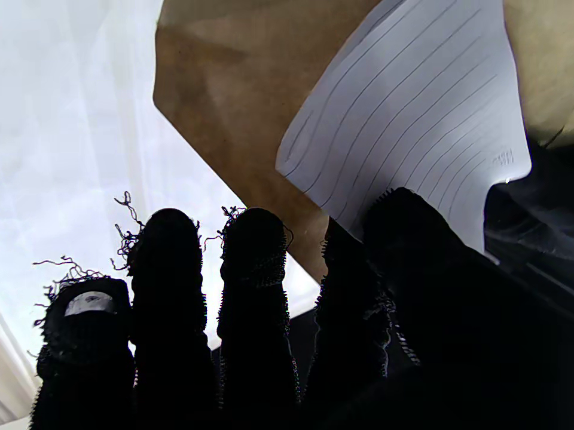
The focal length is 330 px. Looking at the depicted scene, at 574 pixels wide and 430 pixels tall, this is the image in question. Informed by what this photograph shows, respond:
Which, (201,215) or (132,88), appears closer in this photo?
(132,88)

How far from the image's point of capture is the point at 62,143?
1.222ft

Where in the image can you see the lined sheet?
[407,120]

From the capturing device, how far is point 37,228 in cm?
40.7

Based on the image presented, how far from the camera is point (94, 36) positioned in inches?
13.26

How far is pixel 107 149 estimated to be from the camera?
406 mm

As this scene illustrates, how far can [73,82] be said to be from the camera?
13.66 inches

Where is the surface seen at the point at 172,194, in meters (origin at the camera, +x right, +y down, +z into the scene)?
(-0.182, -0.033, 0.500)

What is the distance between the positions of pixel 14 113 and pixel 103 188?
13.6 cm

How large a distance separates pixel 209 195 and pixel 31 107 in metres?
0.277

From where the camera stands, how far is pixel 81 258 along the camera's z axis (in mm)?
467

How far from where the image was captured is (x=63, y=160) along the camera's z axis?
383 millimetres

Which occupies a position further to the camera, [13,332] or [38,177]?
[13,332]

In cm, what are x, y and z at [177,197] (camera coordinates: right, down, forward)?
(-17.7, -2.9, 50.8)

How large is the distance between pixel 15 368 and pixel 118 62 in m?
0.548

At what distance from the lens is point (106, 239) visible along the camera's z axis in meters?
0.474

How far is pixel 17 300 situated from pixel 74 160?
248 millimetres
